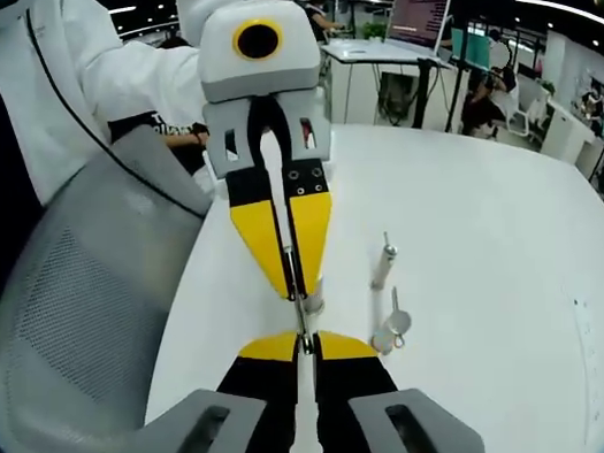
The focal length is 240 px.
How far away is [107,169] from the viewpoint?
226mm

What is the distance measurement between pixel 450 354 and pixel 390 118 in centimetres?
226.6

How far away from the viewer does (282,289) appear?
106 millimetres

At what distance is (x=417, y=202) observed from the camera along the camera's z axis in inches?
13.41

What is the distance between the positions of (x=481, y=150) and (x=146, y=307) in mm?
730

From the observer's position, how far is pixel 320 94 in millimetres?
145

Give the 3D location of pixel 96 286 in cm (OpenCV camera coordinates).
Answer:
(-23.2, 6.9, 19.6)

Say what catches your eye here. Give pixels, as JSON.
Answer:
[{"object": "thin cotter pin", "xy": [303, 313]}, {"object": "grey mesh chair", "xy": [84, 311]}]

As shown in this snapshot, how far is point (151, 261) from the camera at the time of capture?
0.907 ft

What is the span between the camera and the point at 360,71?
1.264m

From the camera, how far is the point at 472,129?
1.713 metres

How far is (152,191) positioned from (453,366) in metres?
0.417

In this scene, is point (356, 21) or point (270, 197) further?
point (356, 21)

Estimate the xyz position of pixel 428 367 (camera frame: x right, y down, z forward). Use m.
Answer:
(0.123, 0.136, 0.185)

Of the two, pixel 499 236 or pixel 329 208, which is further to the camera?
pixel 499 236

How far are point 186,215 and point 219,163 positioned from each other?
0.794 ft

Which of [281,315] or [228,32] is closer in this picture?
[228,32]

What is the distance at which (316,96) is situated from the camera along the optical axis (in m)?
0.145
